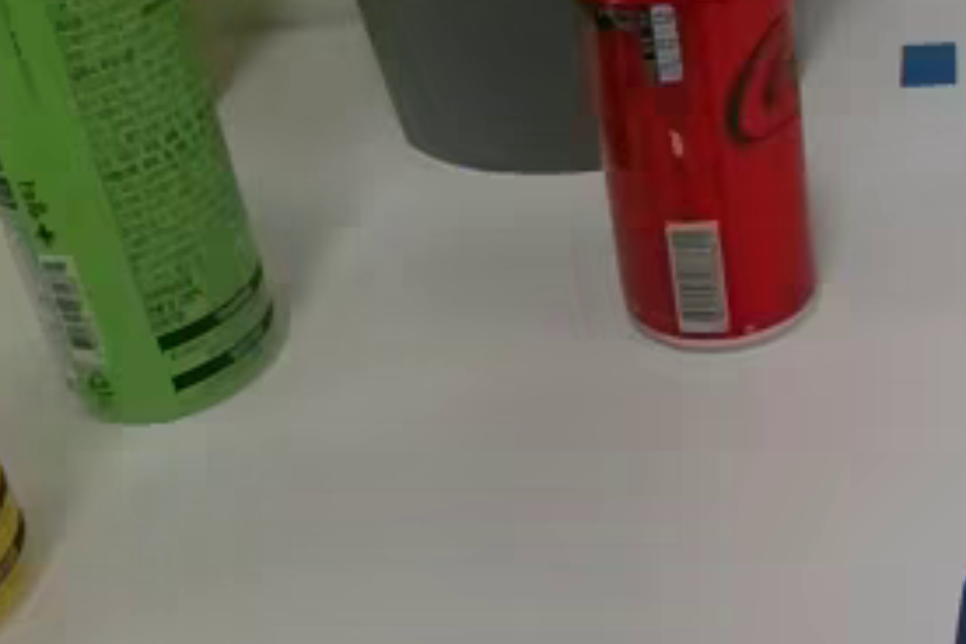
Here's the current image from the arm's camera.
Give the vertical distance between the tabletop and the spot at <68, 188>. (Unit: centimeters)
approx. 7.5cm
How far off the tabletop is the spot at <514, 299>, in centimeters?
approx. 0.0cm
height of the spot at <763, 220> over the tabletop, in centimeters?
approx. 3.6cm
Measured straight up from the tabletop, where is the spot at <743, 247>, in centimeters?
approx. 3.1cm
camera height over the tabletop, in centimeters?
approx. 20.6cm
